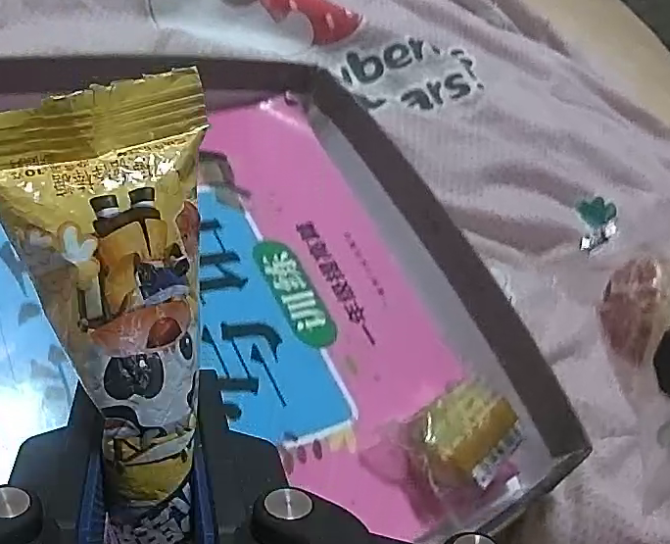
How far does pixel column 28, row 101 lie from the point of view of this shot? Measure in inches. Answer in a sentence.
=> Measured from the camera, pixel column 28, row 101 is 8.8 in away.
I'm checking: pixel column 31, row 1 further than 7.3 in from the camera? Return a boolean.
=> true
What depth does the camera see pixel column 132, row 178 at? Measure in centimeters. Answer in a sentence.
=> Pixel column 132, row 178 appears at a camera distance of 8.3 cm.
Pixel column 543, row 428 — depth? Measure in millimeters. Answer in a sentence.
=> The depth of pixel column 543, row 428 is 230 mm.
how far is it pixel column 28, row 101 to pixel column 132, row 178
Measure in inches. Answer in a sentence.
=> As the crow flies, pixel column 28, row 101 to pixel column 132, row 178 is 7.1 in.
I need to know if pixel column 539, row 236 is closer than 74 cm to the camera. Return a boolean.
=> true
